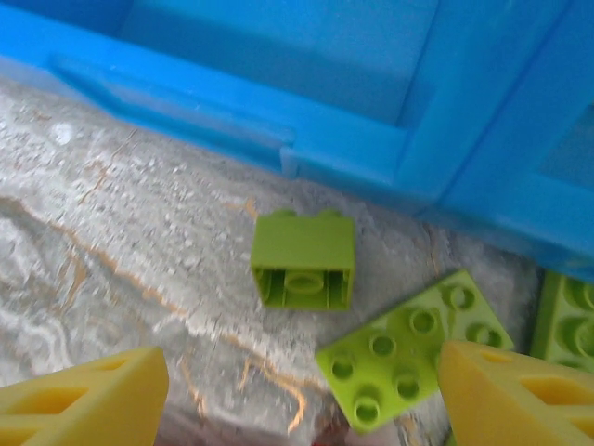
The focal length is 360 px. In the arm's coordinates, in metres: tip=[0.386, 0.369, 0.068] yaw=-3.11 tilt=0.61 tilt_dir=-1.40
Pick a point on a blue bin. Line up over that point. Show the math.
Blue bin: at (442, 111)
Spot straight below the gripper: (314, 335)
Offset right in the picture ≈ 0.032 m
Offset up in the picture ≈ 0.052 m
Picture right, in the arm's axes = (cos(yaw), sin(yaw)) = (cos(-3.11), sin(-3.11)) = (-1.000, -0.032)
Picture up, in the arm's axes = (-sin(yaw), cos(yaw)) = (0.032, -1.000)
Move = offset right · picture right + offset up · picture up = 0.032 · (-1.000, -0.032) + 0.052 · (0.032, -1.000) = (-0.030, -0.053) m
Goal = tip + move = (0.386, 0.369) + (-0.030, -0.053) = (0.356, 0.316) m
Length of the move = √((-0.030)² + (-0.053)²) = 0.061 m
Lined up already (within 0.02 m)? 0.061 ≥ 0.02, so no
